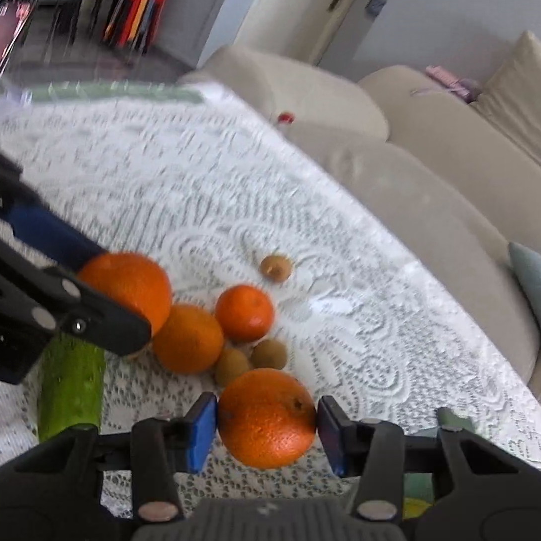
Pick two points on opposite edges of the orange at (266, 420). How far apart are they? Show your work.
Actual span ≈ 3.9 cm
Endpoints: (266, 368), (266, 468)
Apparent span = 468 - 368 = 100 px
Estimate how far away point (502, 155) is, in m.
0.967
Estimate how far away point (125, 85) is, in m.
0.539
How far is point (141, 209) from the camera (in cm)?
33.7
